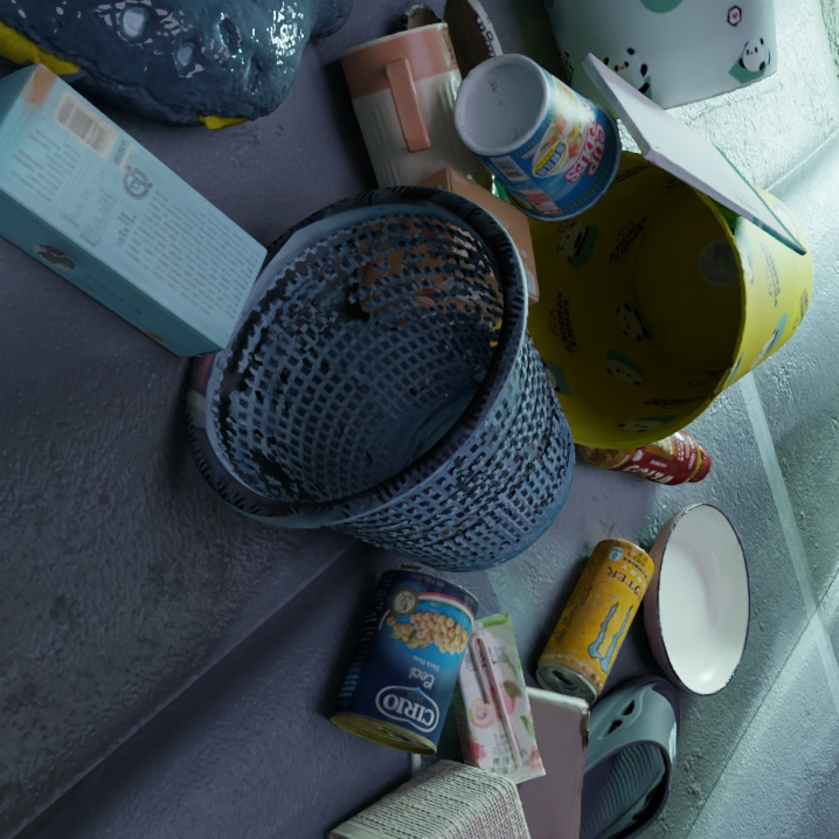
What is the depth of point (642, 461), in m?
1.00
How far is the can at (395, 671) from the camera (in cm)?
74.7
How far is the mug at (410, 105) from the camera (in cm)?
76.9
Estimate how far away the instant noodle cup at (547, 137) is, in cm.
75.9
